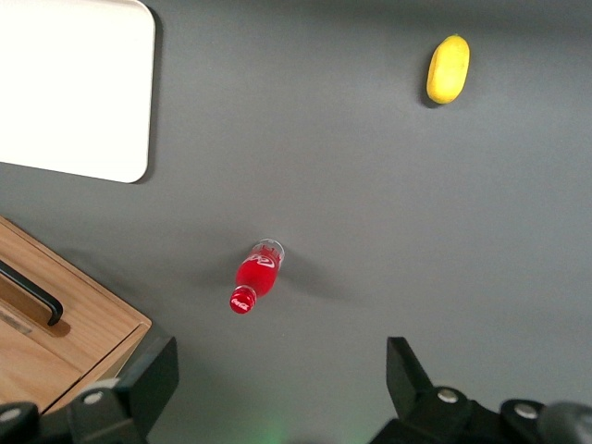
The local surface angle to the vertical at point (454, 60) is 75°.
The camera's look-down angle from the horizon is 76°.
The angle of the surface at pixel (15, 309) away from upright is 1°.
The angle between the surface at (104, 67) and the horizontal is 0°.
